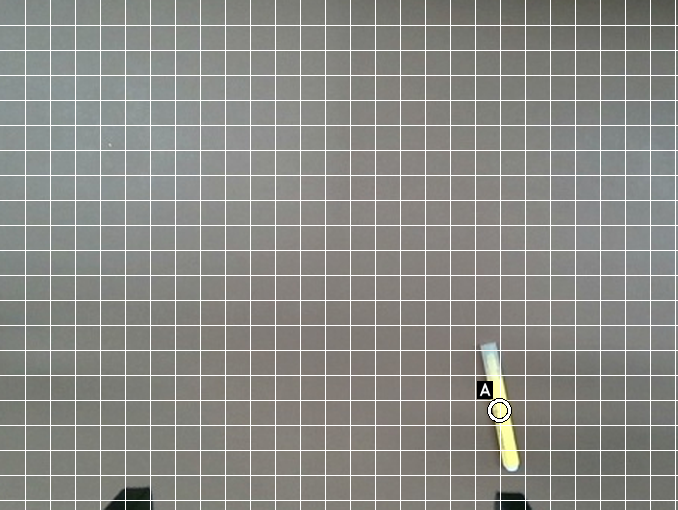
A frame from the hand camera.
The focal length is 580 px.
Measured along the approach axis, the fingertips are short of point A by 404mm.
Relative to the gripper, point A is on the right.
